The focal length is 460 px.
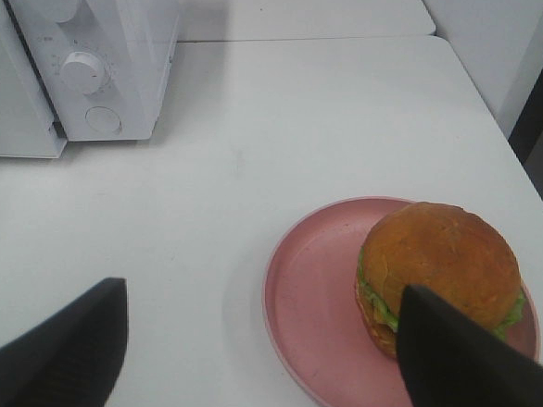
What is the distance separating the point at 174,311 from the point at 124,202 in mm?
150

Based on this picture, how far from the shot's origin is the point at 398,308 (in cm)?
29.2

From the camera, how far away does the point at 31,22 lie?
1.346 feet

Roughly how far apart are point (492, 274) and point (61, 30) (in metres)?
0.400

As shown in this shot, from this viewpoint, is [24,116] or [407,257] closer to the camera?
[407,257]

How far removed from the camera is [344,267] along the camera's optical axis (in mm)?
382

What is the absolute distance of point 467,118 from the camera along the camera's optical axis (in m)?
0.537

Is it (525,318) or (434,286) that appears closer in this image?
(434,286)

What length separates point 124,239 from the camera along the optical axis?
456 millimetres

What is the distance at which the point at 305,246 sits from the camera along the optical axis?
38.9 centimetres

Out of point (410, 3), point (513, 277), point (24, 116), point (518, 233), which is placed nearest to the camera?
point (513, 277)

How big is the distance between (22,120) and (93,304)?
460 mm

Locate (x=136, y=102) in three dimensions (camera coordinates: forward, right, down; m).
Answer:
(0.480, -0.140, -0.106)

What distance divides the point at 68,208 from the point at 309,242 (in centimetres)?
26.6

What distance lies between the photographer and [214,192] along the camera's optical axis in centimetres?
48.7

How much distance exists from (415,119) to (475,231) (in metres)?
0.280

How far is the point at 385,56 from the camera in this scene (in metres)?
0.635

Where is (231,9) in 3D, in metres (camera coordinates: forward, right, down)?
(0.758, -0.066, -0.320)

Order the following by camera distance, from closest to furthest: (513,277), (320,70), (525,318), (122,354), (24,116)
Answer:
(122,354), (513,277), (525,318), (24,116), (320,70)

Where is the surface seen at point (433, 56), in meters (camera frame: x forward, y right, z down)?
(0.626, 0.218, -0.199)

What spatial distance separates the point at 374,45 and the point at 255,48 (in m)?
0.171

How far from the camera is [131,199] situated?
0.491 metres

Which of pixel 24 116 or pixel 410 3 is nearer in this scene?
pixel 24 116
